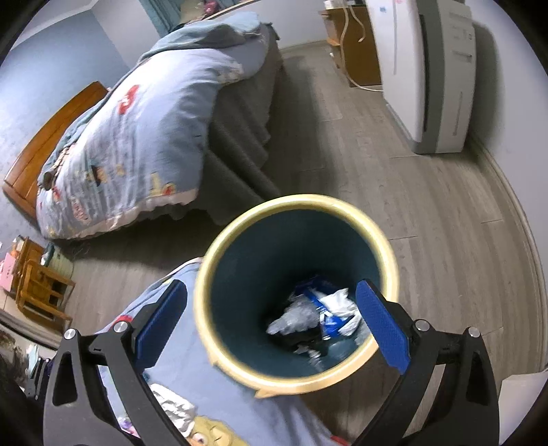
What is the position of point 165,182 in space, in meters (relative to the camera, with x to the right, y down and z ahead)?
(-0.153, -0.062, 0.273)

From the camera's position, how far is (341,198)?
0.59 meters

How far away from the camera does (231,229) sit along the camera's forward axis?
31.1cm

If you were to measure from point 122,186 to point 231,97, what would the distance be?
14.02 inches

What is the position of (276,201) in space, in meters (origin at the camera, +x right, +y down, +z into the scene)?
(0.008, -0.034, 0.307)

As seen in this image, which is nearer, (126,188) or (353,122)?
(126,188)

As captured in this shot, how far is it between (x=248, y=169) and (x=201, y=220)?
1.201 ft

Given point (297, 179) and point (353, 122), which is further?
point (353, 122)

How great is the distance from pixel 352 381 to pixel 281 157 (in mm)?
752

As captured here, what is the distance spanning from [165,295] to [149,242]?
2.782 ft

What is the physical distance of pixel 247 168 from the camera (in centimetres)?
44.9

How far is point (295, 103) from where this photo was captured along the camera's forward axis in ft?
3.33

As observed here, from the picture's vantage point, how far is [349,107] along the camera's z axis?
83.8cm

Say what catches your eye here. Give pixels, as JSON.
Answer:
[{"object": "wooden stool", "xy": [38, 285]}]

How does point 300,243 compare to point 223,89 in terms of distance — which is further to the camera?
point 223,89

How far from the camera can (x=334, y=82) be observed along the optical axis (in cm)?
105.0

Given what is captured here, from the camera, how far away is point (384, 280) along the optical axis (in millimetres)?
200

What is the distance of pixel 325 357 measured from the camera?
0.35 metres
